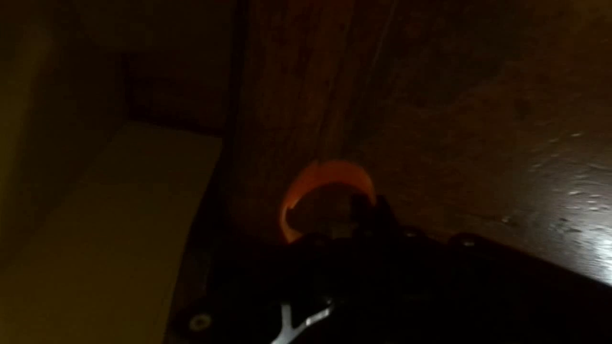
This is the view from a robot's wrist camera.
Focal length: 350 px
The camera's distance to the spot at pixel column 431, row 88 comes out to 17.1 cm.
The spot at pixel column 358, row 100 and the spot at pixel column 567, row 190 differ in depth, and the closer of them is the spot at pixel column 358, row 100.
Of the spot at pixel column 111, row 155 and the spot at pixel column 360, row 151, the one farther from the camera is the spot at pixel column 111, row 155.
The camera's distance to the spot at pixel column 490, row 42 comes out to 15.6 cm.
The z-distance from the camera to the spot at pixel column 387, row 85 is 17.1 cm.
